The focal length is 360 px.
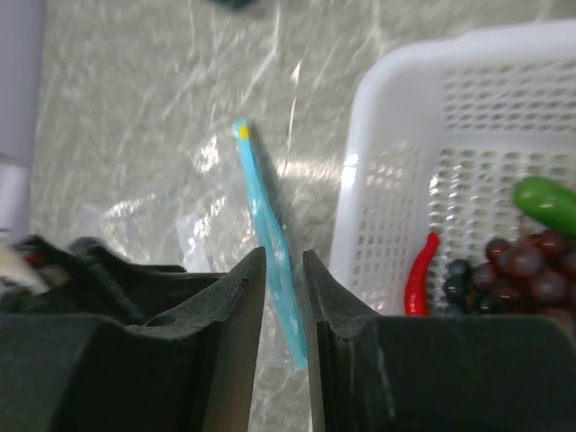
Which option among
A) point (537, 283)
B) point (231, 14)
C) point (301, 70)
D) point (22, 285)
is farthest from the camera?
point (231, 14)

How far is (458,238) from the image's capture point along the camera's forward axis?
0.291m

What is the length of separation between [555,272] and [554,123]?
105 mm

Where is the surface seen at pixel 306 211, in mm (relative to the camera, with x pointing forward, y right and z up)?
(365, 12, 2)

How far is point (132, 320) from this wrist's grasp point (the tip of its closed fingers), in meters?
0.099

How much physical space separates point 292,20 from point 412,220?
24.8 cm

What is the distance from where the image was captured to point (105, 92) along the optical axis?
1.704 feet

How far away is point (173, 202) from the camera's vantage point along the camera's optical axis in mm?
453

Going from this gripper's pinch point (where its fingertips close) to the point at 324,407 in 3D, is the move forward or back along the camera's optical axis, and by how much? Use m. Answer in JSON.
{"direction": "back", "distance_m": 0.081}

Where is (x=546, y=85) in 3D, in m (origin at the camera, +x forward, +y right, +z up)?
(0.208, 0.150, 0.076)

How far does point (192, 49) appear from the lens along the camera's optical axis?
440 mm

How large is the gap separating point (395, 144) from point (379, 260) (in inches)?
3.40

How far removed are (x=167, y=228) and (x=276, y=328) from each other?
19.5 centimetres

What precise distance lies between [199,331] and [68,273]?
155mm

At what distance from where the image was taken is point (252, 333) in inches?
5.02

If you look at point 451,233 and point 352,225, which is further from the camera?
point 451,233

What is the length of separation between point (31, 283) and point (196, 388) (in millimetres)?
166

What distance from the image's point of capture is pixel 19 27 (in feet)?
1.974

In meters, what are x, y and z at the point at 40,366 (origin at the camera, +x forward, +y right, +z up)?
(0.031, -0.023, -0.014)

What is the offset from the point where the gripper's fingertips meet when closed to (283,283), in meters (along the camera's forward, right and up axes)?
(0.215, -0.007, -0.053)

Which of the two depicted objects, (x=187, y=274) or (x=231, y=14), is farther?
(x=231, y=14)

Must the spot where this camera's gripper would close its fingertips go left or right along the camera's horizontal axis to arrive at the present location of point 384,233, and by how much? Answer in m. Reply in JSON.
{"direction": "right", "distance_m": 0.073}

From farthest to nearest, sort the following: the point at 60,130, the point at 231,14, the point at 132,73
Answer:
the point at 60,130, the point at 132,73, the point at 231,14

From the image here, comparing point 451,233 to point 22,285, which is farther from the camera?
point 451,233

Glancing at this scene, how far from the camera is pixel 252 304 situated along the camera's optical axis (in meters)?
0.126

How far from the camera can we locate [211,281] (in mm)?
228

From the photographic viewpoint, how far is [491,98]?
233 mm
